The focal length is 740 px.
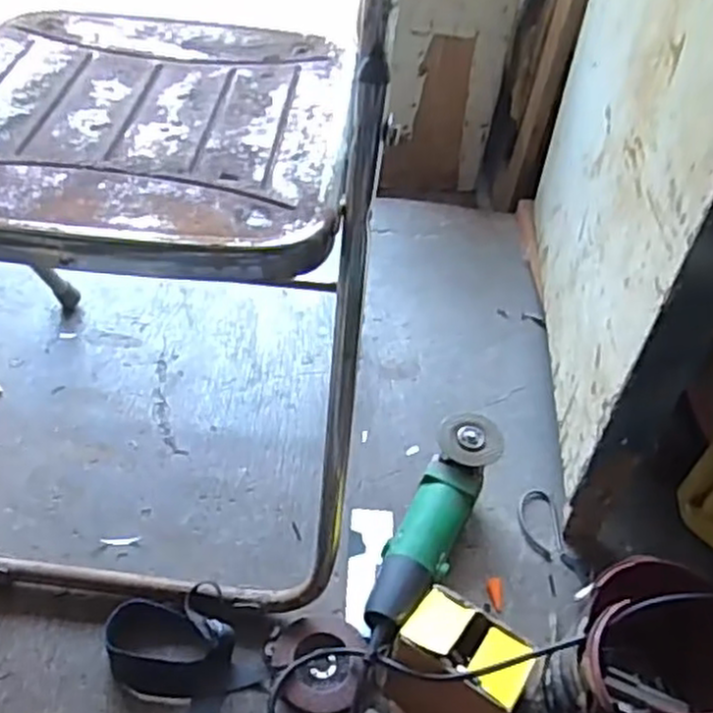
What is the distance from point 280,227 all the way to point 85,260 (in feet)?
0.466

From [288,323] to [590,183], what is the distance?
0.432m

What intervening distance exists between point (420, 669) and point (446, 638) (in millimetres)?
37

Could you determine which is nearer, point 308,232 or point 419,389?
point 308,232

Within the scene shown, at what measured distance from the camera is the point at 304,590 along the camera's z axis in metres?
0.741

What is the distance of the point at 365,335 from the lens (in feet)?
3.455

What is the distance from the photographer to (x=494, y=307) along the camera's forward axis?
1.111 metres

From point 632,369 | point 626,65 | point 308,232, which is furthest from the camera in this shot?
point 626,65

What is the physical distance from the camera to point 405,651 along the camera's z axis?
689 mm

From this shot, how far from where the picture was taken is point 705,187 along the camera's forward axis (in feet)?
1.880

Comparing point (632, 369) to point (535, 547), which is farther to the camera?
point (535, 547)

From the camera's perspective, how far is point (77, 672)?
69.8 cm

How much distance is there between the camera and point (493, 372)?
1015mm

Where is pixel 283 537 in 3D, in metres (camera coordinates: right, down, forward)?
(-0.082, 0.204, 0.822)

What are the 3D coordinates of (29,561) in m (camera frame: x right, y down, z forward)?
(-0.346, 0.217, 0.757)

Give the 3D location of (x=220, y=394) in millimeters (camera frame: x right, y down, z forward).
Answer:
(-179, 50, 963)

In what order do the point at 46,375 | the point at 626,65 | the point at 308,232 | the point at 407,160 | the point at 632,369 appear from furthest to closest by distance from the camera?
the point at 407,160
the point at 46,375
the point at 626,65
the point at 632,369
the point at 308,232

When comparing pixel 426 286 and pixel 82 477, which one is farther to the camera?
pixel 426 286

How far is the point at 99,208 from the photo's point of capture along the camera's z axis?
53.3cm

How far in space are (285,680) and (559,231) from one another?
66.2 cm

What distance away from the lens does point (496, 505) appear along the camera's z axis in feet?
2.882

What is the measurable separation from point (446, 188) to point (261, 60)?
2.760ft

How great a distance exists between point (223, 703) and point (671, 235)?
1.906ft
